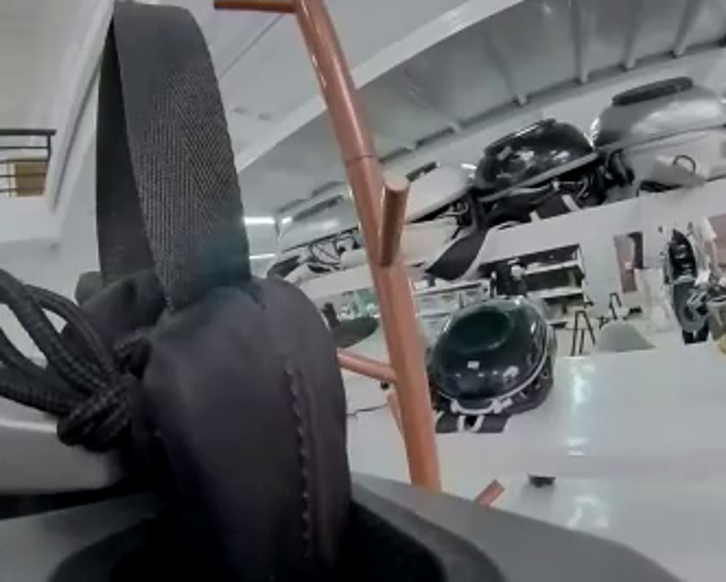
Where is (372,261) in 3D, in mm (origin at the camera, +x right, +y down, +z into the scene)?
(10, -28, 315)

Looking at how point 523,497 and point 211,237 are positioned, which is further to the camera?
point 523,497

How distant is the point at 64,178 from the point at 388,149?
3.238 meters

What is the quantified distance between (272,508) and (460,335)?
0.971 meters

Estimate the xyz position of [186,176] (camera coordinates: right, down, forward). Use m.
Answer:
(-0.047, -0.032, 0.079)

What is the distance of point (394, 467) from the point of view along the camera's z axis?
2.456ft

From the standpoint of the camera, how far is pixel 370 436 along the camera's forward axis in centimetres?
91.6

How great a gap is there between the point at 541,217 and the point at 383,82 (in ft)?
1.630

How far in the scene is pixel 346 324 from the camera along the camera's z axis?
1.215m

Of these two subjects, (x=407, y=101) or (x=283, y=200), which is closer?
(x=407, y=101)

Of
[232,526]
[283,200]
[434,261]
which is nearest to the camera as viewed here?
[232,526]

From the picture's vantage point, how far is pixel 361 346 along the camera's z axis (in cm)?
107.1

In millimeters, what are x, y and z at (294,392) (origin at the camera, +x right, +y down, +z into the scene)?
(-15, 24, 74)

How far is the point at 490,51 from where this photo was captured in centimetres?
76.0

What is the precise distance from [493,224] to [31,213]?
191.20 inches

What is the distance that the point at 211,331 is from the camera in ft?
0.225

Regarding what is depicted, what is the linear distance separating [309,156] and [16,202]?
14.130 ft

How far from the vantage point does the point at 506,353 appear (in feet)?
2.918

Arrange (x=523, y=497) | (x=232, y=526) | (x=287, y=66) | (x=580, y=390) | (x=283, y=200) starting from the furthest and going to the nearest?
1. (x=287, y=66)
2. (x=283, y=200)
3. (x=523, y=497)
4. (x=580, y=390)
5. (x=232, y=526)

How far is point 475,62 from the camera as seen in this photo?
0.806 m

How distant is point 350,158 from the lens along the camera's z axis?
12.02 inches

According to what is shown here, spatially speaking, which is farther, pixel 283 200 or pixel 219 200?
pixel 283 200

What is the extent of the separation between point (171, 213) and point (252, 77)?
2.740m
